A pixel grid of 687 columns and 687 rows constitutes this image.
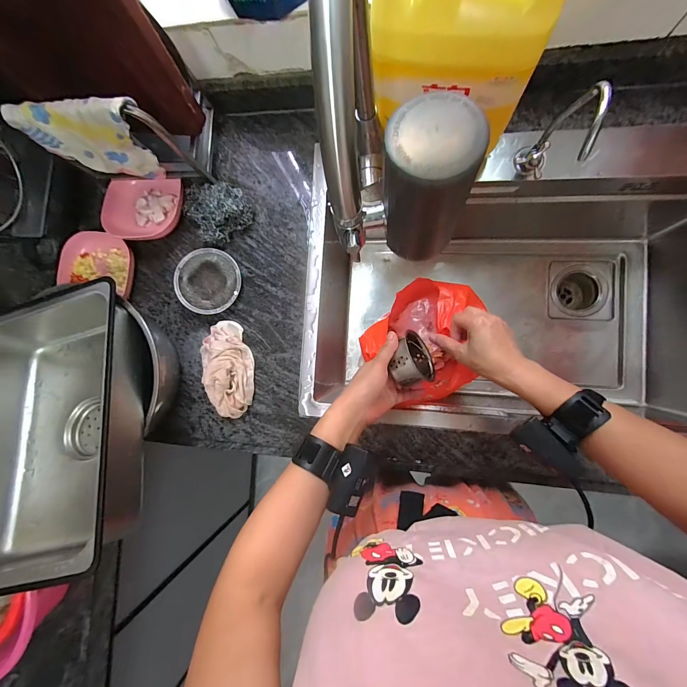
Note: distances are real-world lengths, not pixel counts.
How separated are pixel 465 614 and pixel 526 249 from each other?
0.68 metres

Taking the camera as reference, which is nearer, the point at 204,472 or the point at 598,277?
the point at 598,277

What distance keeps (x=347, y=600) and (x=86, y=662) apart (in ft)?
2.17

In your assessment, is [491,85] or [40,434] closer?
[491,85]

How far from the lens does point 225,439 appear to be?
1.757 ft

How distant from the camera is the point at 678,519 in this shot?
0.29m

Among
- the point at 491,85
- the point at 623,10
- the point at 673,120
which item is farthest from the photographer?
the point at 673,120

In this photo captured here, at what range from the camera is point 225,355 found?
513 mm

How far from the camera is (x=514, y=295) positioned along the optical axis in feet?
2.25

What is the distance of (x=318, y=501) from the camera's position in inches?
13.83

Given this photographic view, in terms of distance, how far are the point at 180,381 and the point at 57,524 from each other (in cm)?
23.4

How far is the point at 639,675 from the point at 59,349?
73.2 centimetres

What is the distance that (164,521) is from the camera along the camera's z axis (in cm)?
86.6

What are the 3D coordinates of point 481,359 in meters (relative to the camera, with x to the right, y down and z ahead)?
(0.169, 0.019, 0.392)

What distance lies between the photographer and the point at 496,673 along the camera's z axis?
0.16 m

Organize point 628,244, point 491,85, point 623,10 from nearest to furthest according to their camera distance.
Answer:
point 491,85 → point 623,10 → point 628,244

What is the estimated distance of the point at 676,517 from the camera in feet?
0.95

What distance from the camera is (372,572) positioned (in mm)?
234

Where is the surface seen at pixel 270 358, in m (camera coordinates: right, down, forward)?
(-0.121, 0.025, 0.531)

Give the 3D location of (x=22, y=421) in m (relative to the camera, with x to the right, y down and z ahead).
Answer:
(-0.481, 0.118, 0.478)

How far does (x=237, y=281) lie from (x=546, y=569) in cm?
51.6

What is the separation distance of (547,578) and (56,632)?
82.2 cm
